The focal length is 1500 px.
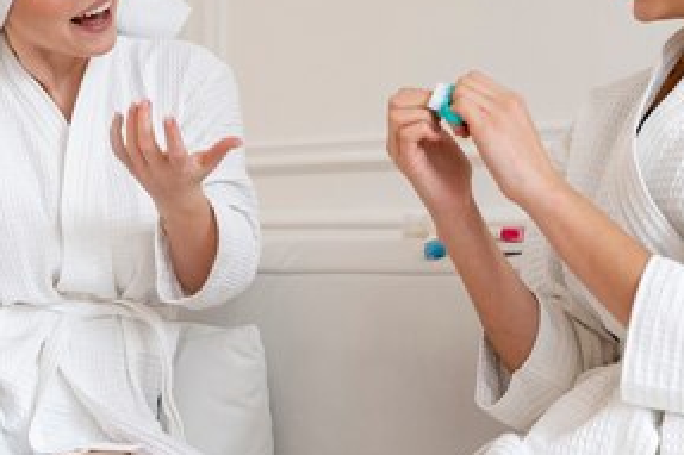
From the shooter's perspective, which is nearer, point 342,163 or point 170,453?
point 170,453

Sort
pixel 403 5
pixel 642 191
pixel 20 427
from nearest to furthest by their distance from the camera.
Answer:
pixel 642 191 → pixel 20 427 → pixel 403 5

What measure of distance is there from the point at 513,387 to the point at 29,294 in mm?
617

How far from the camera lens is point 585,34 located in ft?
9.23

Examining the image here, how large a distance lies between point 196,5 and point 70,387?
5.92ft

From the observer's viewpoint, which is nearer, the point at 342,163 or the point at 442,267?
the point at 442,267

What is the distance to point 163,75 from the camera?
6.25ft

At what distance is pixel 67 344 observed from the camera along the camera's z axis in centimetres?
176

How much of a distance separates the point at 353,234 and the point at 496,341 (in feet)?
5.40

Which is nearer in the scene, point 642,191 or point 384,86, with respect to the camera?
point 642,191

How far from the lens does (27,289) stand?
5.85 feet

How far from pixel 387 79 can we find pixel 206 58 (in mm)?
1189

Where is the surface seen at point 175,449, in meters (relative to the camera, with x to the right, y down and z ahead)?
(-0.19, 0.25, 1.72)

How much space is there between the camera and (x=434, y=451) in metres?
1.79

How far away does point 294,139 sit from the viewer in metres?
3.25

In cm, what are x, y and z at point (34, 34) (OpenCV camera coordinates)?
(-38, -24, 181)

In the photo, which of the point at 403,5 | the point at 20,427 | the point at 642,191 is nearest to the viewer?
the point at 642,191

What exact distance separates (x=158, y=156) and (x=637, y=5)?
1.80 feet

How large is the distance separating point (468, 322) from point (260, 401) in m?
0.29

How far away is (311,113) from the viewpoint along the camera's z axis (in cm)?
323

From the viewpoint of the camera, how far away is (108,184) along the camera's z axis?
71.2 inches

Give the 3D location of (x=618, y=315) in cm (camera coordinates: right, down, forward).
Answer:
(23, 7, 127)

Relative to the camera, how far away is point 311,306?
1911 millimetres
